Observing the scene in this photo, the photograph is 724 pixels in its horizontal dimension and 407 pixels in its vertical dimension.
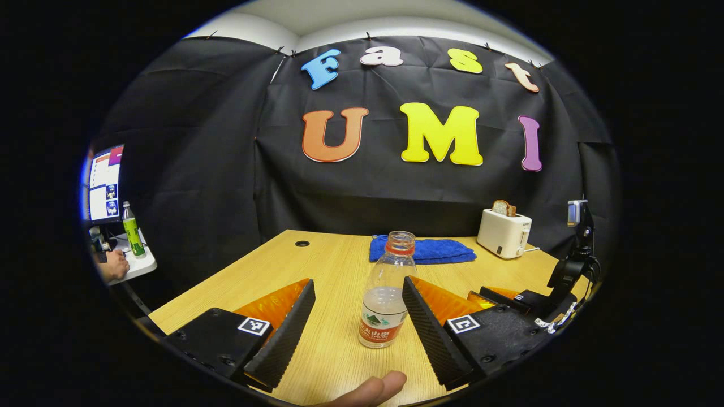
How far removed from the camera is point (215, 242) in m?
0.601

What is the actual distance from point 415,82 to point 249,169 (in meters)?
0.896

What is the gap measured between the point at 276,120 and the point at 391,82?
1.887ft

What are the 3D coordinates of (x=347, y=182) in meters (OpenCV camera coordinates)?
(-0.052, -0.116, 0.704)

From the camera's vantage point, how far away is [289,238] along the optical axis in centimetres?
66.0

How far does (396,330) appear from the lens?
6.89 inches

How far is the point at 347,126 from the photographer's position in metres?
0.680

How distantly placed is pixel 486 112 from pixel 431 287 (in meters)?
0.875

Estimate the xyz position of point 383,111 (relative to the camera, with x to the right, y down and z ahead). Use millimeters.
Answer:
(96, -458, 648)

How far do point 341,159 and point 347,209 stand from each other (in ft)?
0.755

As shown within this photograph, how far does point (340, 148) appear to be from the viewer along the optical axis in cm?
69.6

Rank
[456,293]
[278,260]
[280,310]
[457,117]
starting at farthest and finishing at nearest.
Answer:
[457,117]
[278,260]
[456,293]
[280,310]

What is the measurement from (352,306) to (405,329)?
11.8 cm

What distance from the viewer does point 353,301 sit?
1.047 feet

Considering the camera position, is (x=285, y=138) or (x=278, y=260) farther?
(x=285, y=138)

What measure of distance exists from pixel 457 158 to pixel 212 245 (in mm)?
1117

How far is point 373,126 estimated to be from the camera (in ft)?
2.178

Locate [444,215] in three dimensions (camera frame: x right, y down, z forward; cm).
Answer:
(33.7, 3.5, 67.4)

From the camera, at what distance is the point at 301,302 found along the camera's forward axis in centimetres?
10.3

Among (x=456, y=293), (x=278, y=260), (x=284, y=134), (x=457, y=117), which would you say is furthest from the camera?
(x=284, y=134)

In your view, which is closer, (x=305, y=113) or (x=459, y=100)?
(x=459, y=100)

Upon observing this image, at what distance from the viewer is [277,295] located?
0.343ft

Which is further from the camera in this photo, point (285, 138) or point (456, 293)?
point (285, 138)
